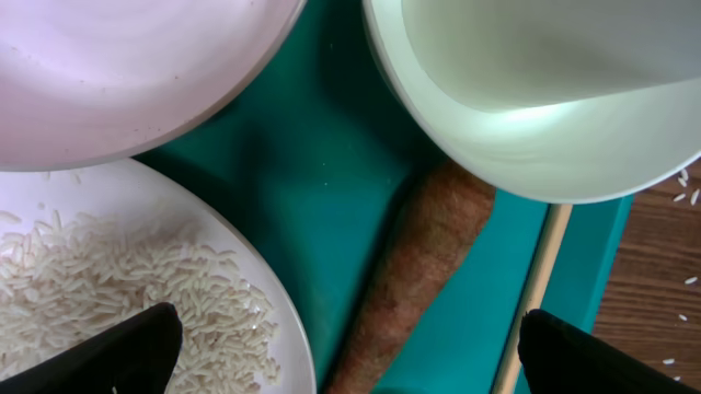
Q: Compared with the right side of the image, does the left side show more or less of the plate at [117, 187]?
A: More
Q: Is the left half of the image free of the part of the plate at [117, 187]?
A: No
